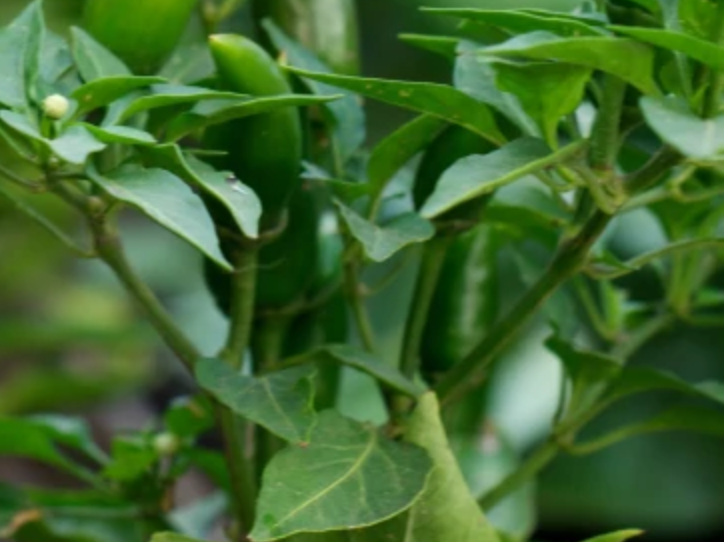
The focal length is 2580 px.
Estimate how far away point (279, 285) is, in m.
0.62
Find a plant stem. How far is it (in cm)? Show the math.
Pixel: (523, 311)
Endpoints: (443, 405), (639, 175)
Apparent size = sqrt((639 - 443)^2 + (405 - 175)^2) = 302 px
Physical size ≈ 6.9 cm
Distance from the camera = focal length * physical size / apparent size = 2580 * 6.9 / 302 = 58.9 cm
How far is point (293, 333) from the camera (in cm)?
64.5
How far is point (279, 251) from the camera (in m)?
0.61
